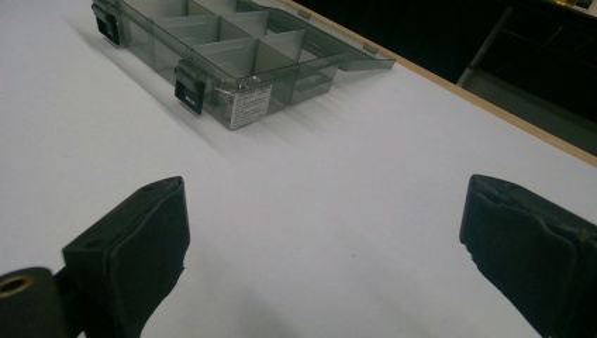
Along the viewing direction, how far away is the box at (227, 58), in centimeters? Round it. Estimated at 24 centimeters.
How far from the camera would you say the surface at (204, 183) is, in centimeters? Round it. It's roughly 18 centimeters from the lens.
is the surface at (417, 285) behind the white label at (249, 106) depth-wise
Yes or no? No
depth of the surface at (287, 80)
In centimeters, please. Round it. Somewhere near 23 centimeters.
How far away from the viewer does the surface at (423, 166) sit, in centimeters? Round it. I'd estimate 25 centimeters.
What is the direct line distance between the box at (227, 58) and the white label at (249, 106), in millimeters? About 52 millimeters.
